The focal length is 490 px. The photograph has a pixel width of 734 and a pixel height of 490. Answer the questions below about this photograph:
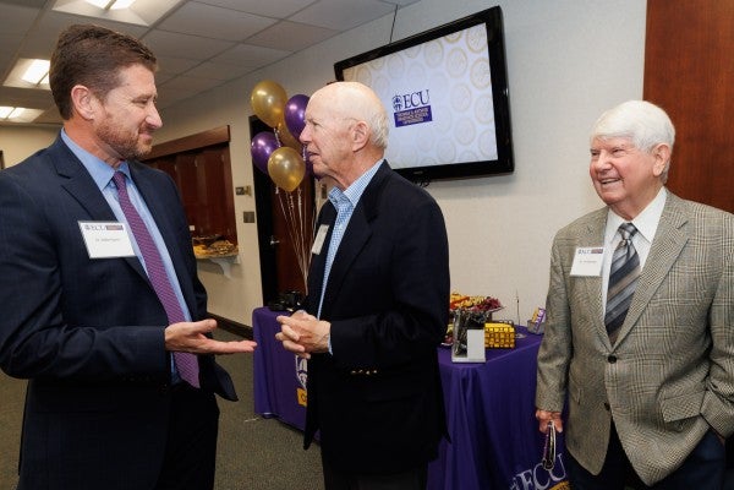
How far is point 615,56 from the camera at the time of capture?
7.42ft

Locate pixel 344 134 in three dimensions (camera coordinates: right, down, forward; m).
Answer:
(-0.06, -0.29, 1.31)

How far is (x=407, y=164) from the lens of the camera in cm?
312

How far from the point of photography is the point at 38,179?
3.42 ft

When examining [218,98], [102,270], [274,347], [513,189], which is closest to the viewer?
[102,270]

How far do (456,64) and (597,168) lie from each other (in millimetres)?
1490

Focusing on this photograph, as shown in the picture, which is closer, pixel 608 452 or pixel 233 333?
pixel 608 452

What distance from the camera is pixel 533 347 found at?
7.24 feet

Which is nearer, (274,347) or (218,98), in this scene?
(274,347)

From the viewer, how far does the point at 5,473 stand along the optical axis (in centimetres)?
280

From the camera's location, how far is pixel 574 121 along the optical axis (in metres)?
2.45

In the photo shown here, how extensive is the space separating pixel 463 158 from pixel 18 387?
4282mm

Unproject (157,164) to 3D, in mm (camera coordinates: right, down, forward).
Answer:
(-2979, -1138, 6980)

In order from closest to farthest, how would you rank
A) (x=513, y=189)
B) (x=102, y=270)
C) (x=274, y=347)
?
(x=102, y=270) < (x=513, y=189) < (x=274, y=347)

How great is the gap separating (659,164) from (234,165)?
4.47 m

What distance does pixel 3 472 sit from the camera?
9.24 ft

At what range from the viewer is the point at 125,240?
3.58ft

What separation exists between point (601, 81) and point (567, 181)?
1.62 ft

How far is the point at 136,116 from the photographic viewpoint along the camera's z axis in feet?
3.92

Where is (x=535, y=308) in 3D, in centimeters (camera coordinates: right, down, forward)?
(93, 35, 272)

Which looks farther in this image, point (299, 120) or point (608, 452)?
point (299, 120)

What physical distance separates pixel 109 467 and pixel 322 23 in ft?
10.3

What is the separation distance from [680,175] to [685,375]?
1.02 m
